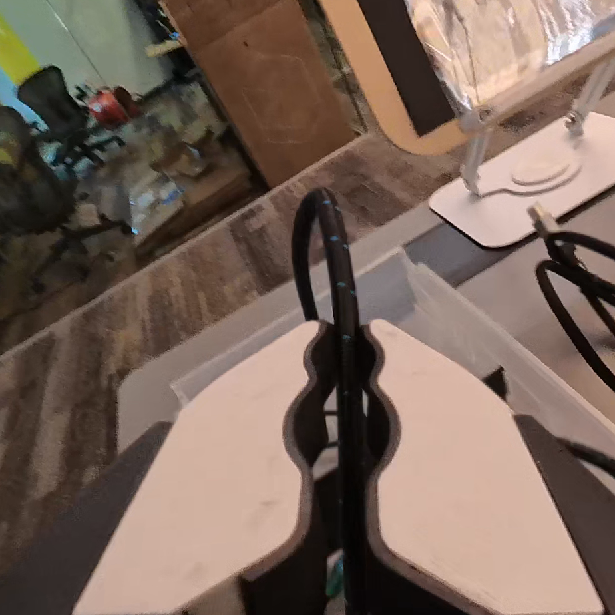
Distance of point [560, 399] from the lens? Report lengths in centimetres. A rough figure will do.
roughly 26 centimetres

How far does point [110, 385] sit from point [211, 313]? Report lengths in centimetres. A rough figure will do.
roughly 50 centimetres

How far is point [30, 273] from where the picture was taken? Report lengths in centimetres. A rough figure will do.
roughly 376 centimetres

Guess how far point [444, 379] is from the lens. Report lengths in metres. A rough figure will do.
roughly 0.10 metres

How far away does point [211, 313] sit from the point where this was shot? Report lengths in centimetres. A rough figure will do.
roughly 229 centimetres

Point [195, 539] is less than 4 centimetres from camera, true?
no

